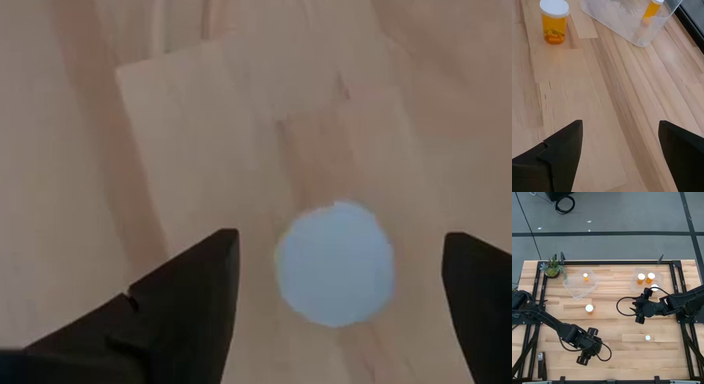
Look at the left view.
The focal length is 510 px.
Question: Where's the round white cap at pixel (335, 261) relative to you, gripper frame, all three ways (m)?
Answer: left by 0.003 m, down by 0.004 m, forward by 0.006 m

